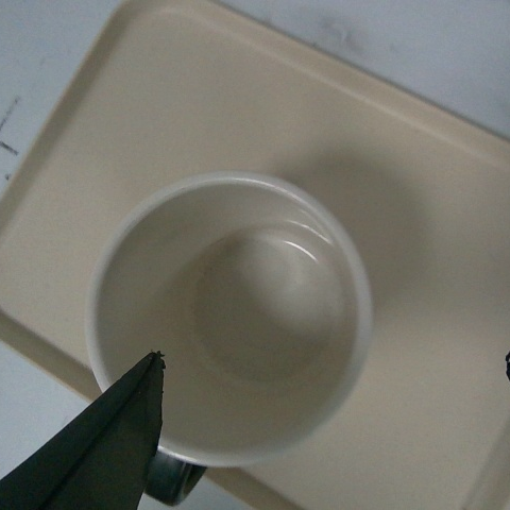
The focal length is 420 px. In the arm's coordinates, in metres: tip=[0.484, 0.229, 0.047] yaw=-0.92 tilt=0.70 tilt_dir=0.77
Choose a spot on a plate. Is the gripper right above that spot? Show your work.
Plate: pixel (454, 266)
Going straight down, the gripper lands at: (321, 343)
Gap right in the picture ≈ 0.065 m
Gap up in the picture ≈ 0.038 m
Picture right, in the arm's axes = (cos(yaw), sin(yaw)) = (cos(-0.92), sin(-0.92)) = (0.606, -0.796)
Picture up, in the arm's axes = (-sin(yaw), cos(yaw)) = (0.796, 0.606)
Move = gap right × picture right + gap up × picture up = 0.065 × (0.606, -0.796) + 0.038 × (0.796, 0.606) = (0.070, -0.029) m
Goal = tip + move = (0.484, 0.229) + (0.070, -0.029) = (0.554, 0.200) m
Length of the move = √(0.070² + (-0.029)²) = 0.076 m
Lined up (within 0.02 m)? 0.076 ≥ 0.02, so no
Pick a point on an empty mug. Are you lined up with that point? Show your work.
Empty mug: pixel (232, 315)
Going straight down, the gripper lands at: (321, 343)
Gap right in the picture ≈ -0.045 m
Gap up in the picture ≈ 0.013 m
Picture right, in the arm's axes = (cos(yaw), sin(yaw)) = (cos(-0.92), sin(-0.92)) = (0.606, -0.796)
Picture up, in the arm's axes = (-sin(yaw), cos(yaw)) = (0.796, 0.606)
Move = gap right × picture right + gap up × picture up = -0.045 × (0.606, -0.796) + 0.013 × (0.796, 0.606) = (-0.017, 0.044) m
Goal = tip + move = (0.484, 0.229) + (-0.017, 0.044) = (0.467, 0.273) m
Length of the move = √((-0.017)² + 0.044²) = 0.047 m
Lined up (within 0.02 m)? 0.047 ≥ 0.02, so no
